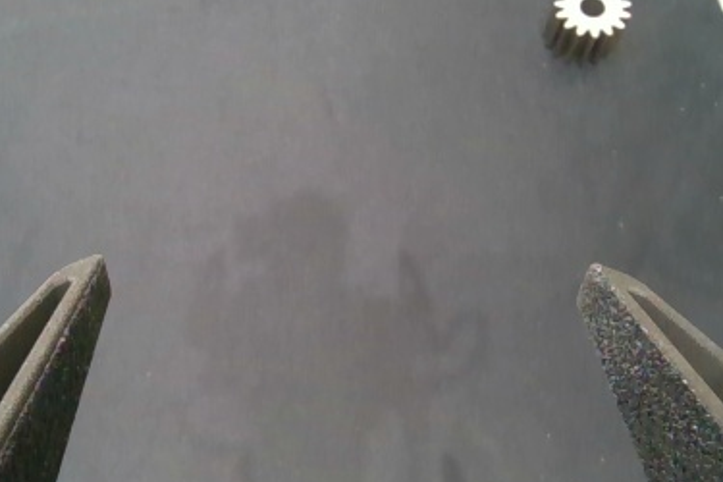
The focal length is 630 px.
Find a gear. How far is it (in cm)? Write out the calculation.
Position in the image: (587, 26)
Edge pixels: (554, 8), (621, 31)
Size in the image = √((621 − 554)² + (31 − 8)²) = 71 px
Actual size ≈ 4.0 cm
Depth = focal length × actual size ÷ size in the image = 630 × 4.0 ÷ 71 = 35.5 cm
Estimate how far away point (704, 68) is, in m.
0.37
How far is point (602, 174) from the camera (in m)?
0.36
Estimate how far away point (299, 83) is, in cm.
39.2
